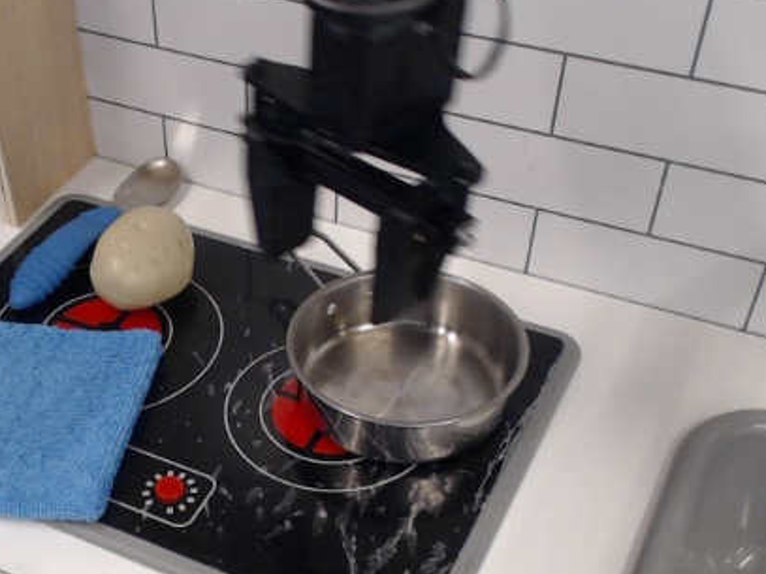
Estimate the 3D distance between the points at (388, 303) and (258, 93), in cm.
9.0
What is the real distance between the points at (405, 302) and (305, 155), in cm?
6.2
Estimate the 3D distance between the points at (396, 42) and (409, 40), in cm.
0.6
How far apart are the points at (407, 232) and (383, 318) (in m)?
0.04
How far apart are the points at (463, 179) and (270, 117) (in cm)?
8.6
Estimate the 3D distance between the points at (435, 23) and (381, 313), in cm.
9.7
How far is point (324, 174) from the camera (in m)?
0.40
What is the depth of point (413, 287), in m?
0.40
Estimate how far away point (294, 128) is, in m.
0.41
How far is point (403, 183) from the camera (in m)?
0.38
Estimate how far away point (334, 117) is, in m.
0.37
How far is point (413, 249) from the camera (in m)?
0.37
